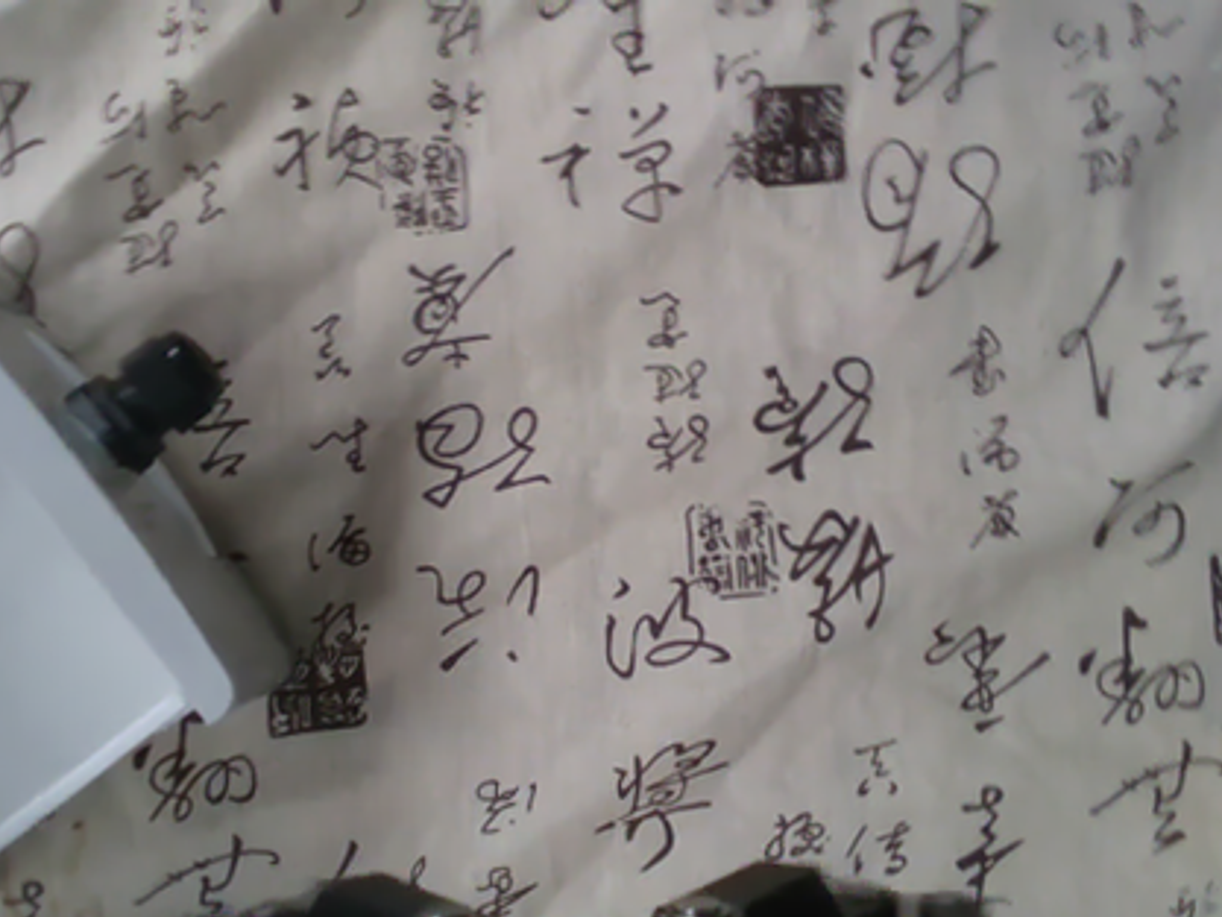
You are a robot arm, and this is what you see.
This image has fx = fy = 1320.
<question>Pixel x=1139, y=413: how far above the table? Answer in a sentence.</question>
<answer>It's 0mm up.</answer>
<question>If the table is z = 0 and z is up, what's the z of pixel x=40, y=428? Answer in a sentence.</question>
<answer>Its height is 87mm.</answer>
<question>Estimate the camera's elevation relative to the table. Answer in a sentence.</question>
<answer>It's 424mm up.</answer>
